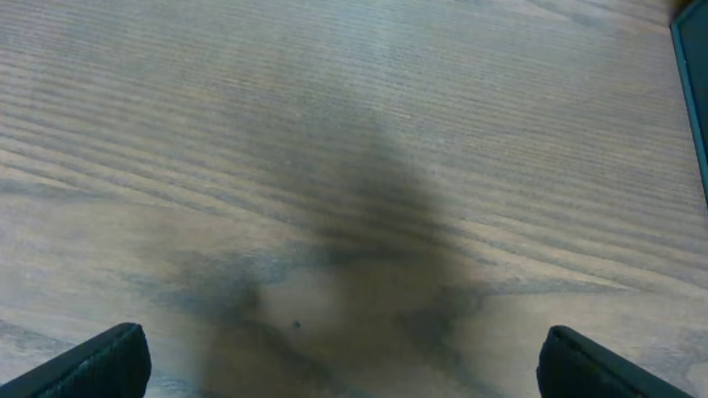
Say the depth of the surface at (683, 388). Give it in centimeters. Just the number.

19.1

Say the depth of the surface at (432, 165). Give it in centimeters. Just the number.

22.6

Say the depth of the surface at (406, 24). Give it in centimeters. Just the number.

26.8

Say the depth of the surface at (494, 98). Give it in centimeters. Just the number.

25.0

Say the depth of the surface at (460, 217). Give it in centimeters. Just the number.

21.5

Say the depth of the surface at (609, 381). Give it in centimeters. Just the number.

7.3

